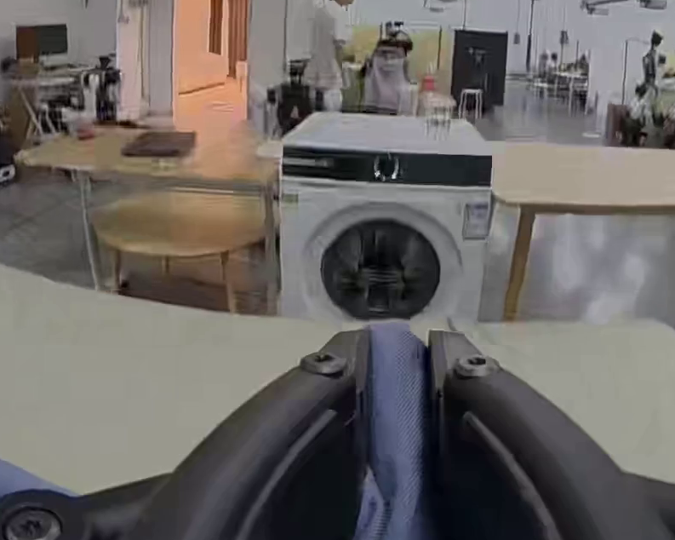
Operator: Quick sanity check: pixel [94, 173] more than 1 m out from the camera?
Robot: Yes.
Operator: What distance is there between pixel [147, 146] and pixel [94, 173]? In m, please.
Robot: 0.242
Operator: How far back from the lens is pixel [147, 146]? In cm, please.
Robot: 159.9
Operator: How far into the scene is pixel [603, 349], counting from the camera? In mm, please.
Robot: 865
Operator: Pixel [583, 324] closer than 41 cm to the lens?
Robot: No.
